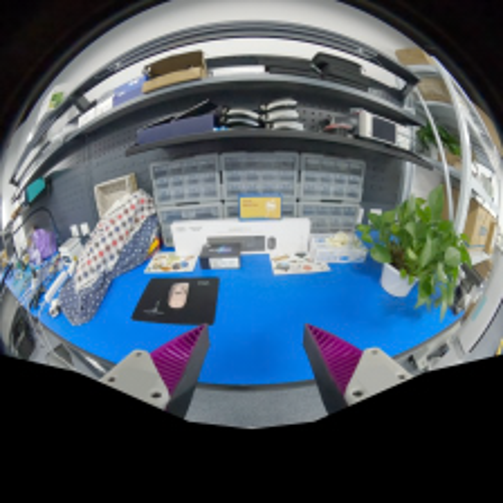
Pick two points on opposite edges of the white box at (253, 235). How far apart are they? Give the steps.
Real span ≈ 53.2 cm
Opposite edges: (174, 237), (308, 234)
Span in pixels = √((308 - 174)² + (237 - 234)²) = 134 px
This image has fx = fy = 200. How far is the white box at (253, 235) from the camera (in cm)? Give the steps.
Depth = focal length × real span / span in pixels = 200 × 53.2 / 134 = 79.4 cm
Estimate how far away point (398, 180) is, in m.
0.81
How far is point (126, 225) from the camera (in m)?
0.68
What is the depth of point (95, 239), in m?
0.59
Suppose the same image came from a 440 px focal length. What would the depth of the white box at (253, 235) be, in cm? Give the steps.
Depth = focal length × real span / span in pixels = 440 × 53.2 / 134 = 174.7 cm
